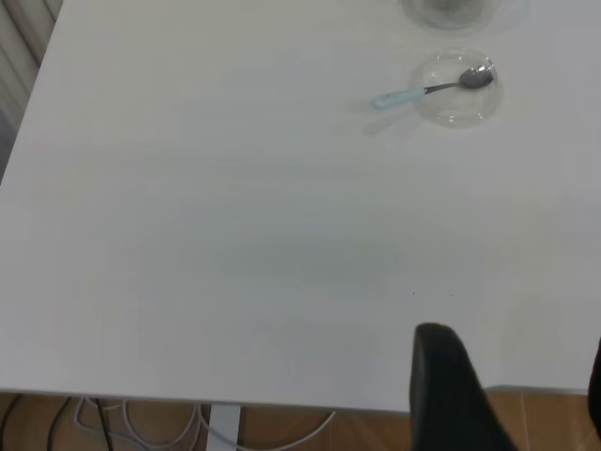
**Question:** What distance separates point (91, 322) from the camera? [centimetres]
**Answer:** Its depth is about 47.7 centimetres.

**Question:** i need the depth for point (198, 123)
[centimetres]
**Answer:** 56.1 centimetres from the camera.

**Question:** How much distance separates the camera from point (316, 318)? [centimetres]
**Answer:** Around 47.5 centimetres.

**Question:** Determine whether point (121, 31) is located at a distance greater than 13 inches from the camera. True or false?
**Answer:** true

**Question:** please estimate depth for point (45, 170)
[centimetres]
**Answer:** About 54.0 centimetres from the camera.

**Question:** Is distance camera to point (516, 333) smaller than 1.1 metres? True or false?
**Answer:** true

